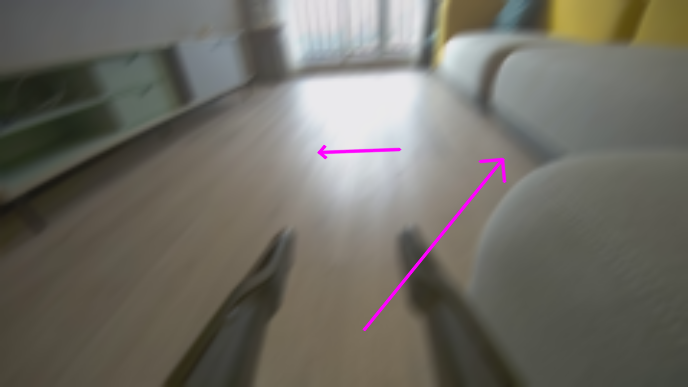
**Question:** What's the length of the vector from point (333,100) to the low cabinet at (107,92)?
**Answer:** ~54.0 in

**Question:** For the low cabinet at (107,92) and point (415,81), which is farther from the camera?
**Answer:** point (415,81)

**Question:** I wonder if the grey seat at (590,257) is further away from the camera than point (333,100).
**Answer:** no

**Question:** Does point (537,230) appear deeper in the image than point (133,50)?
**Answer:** no

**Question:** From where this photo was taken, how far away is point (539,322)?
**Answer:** ~8.9 in

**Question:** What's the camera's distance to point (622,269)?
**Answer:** ~6.9 in

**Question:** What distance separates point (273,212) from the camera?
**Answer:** ~34.2 in

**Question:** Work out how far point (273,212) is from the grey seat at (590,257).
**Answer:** ~31.1 in

